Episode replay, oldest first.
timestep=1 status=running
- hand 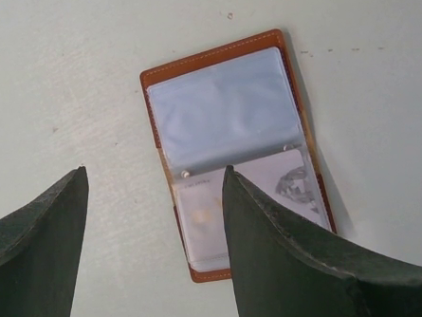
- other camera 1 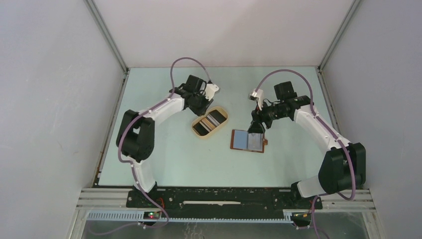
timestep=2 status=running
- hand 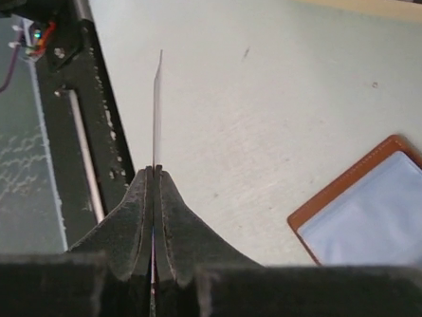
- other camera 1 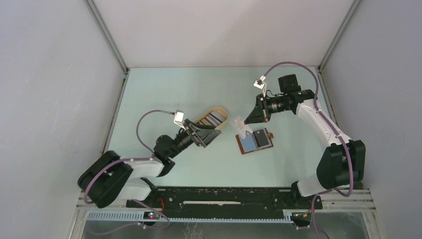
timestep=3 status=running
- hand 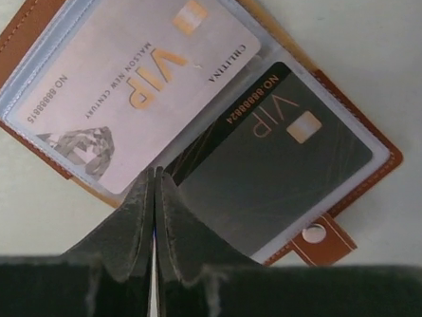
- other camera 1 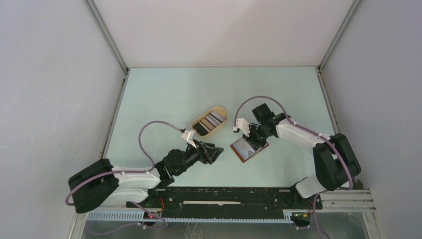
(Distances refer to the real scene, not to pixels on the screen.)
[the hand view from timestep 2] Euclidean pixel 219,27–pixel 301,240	212 millimeters
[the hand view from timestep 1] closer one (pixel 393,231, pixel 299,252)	Pixel 299,252
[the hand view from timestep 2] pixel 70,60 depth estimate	522 millimeters
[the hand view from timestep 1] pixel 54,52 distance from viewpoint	312 millimeters
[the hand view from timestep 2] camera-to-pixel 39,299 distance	31 millimeters
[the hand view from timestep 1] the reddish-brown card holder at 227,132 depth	283 millimeters
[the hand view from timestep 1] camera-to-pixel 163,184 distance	303 millimeters
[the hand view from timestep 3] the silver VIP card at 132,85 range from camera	151 millimeters
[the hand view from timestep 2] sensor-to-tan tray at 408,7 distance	267 millimeters
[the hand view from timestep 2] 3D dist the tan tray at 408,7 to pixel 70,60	403 millimeters
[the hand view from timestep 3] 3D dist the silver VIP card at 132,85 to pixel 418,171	132 millimeters
